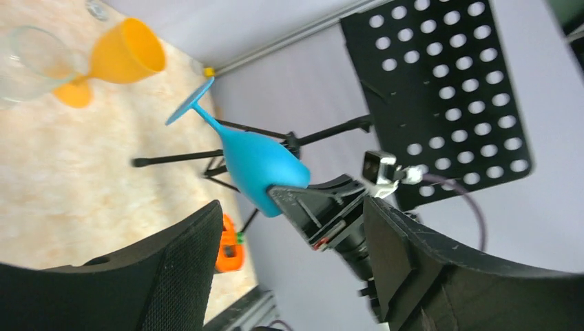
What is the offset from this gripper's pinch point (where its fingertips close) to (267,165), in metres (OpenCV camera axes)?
(-0.034, -0.020, 0.197)

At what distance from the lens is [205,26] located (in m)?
0.790

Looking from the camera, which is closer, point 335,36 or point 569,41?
point 335,36

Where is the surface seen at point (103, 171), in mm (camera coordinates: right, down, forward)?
(-329, 10, 502)

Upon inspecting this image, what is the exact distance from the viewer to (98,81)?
21.64 inches

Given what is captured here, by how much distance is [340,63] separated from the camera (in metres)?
0.899

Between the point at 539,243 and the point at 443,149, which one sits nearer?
the point at 443,149

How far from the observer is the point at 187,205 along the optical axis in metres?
0.677

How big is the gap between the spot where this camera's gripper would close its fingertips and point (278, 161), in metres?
0.207

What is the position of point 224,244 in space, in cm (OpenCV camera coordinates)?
(-17.7, 19.1, 72.2)

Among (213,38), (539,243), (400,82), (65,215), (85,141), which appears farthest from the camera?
(213,38)

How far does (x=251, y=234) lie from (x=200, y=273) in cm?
86.0

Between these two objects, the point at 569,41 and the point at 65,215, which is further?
the point at 569,41

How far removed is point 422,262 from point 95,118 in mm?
594

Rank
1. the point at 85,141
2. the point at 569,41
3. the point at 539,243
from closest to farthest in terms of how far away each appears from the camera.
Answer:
the point at 85,141 < the point at 539,243 < the point at 569,41

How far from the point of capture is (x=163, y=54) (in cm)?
47.9

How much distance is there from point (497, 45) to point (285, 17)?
0.544 m

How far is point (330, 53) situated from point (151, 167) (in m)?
0.609

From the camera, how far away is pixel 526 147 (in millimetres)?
552

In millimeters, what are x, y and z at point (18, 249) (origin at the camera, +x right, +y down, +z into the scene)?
(-342, 103, 361)

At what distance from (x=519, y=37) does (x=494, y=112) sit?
339 mm

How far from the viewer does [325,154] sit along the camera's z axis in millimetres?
894

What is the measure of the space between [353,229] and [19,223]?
0.419 meters

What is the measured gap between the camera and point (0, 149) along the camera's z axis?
37.5 cm

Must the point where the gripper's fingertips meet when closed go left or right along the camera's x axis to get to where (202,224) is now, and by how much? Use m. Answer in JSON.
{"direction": "left", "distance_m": 0.036}

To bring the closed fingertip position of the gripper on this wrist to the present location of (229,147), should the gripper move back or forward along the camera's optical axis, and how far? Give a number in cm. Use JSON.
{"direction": "forward", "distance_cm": 19.8}

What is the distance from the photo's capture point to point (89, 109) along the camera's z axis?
0.511 meters
